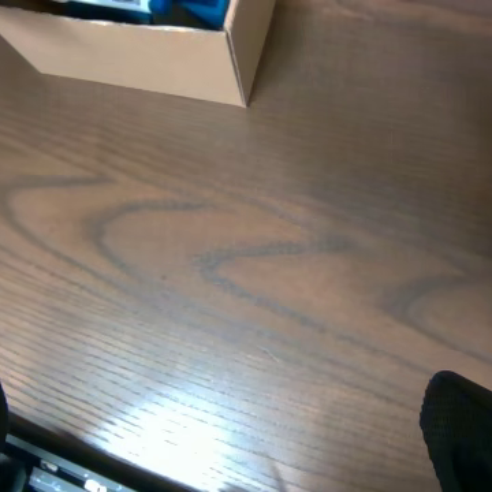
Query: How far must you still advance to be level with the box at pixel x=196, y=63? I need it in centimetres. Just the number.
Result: 25.3
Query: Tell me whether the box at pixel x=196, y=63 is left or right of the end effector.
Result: left
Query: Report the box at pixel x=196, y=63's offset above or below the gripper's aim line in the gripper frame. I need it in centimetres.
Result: up by 5.8
